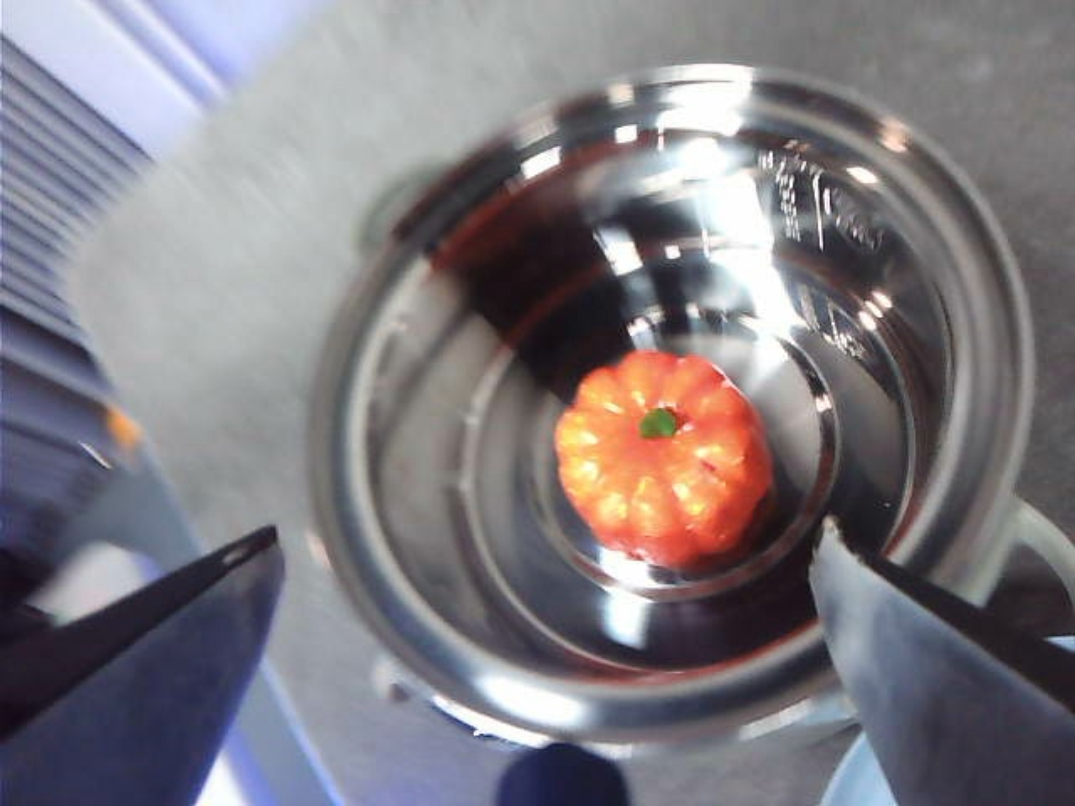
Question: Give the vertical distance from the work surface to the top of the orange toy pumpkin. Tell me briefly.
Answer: Its top is 10.8 cm up.

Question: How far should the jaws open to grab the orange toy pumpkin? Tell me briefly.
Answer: Something like 7.1 cm.

